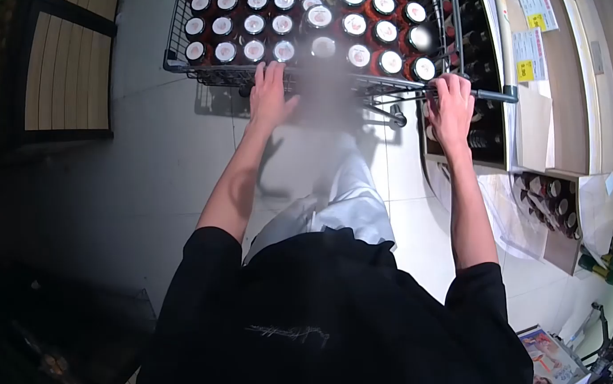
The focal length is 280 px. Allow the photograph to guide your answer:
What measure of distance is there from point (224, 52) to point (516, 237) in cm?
112.9

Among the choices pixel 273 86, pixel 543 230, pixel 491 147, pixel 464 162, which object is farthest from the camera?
pixel 543 230

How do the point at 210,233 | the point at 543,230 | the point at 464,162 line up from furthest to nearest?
the point at 543,230
the point at 464,162
the point at 210,233

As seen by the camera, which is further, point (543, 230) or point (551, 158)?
point (543, 230)

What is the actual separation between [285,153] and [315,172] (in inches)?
8.82

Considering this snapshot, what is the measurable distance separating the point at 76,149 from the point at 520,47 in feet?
8.707

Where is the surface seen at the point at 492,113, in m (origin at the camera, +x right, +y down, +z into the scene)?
(0.552, -0.229, 0.654)

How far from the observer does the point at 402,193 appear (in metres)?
1.433

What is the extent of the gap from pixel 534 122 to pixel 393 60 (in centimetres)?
45.9

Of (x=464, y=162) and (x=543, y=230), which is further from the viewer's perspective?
(x=543, y=230)

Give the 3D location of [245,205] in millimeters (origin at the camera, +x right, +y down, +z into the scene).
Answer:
(-91, 21, 402)

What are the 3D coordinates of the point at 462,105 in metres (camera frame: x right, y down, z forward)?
(0.282, -0.154, 0.422)

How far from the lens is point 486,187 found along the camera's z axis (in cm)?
78.0

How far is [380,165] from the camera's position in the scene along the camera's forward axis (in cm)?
142.5

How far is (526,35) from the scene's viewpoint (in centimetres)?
45.0

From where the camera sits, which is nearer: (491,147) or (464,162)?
(464,162)

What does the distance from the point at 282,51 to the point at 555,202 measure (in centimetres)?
88.7

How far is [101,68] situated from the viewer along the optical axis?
1.351 meters

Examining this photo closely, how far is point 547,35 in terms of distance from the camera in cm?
44.2

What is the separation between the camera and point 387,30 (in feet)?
1.648

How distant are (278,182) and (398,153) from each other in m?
0.680

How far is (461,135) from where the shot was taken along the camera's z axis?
0.432 meters

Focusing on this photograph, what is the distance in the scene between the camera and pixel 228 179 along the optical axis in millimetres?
405
